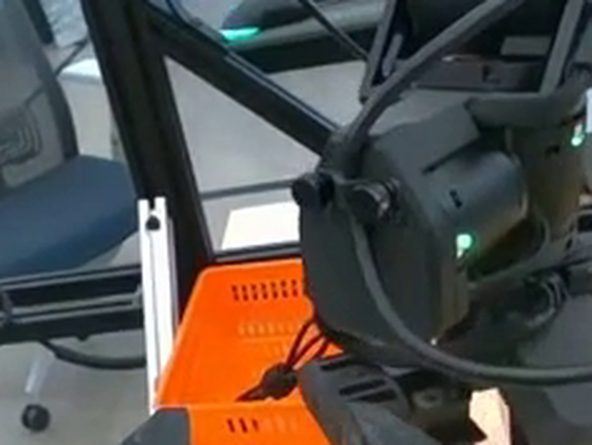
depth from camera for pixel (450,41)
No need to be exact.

approx. 27 cm

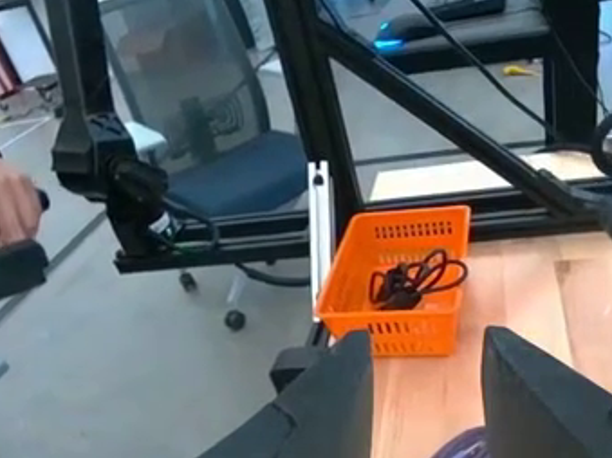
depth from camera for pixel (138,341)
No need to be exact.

approx. 208 cm

